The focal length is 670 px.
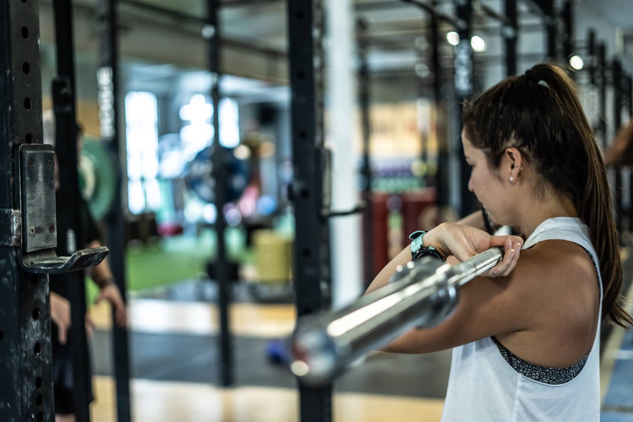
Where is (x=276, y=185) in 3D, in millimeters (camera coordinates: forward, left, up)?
(18078, 1071, 698)

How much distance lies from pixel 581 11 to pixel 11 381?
7848mm

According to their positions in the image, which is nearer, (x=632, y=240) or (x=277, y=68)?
(x=632, y=240)

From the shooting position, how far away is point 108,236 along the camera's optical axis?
3.21m

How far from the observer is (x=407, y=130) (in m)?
16.5

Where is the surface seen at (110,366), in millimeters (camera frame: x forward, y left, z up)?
(5203, 1598, -1206)

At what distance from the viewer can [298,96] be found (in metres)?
1.84

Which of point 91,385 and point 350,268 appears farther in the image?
point 350,268

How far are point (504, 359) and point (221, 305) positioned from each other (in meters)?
3.48

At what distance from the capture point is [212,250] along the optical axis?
39.3 feet

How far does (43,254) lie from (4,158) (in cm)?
17

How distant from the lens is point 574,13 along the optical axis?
6195 millimetres

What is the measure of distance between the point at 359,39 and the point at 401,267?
238 inches

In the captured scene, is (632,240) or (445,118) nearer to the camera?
(632,240)

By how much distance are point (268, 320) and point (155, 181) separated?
8467mm

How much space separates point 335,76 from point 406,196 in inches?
169

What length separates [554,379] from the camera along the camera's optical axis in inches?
43.8

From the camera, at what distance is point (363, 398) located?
163 inches

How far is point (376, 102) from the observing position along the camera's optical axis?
16.8m

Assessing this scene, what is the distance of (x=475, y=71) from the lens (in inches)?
124

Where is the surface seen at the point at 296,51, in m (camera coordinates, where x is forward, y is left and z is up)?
(1.83, 0.06, 0.44)

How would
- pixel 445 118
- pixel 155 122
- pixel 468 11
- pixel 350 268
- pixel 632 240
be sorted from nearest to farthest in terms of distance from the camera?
1. pixel 468 11
2. pixel 350 268
3. pixel 632 240
4. pixel 445 118
5. pixel 155 122

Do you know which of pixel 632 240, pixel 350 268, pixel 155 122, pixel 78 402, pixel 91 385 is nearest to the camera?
pixel 78 402
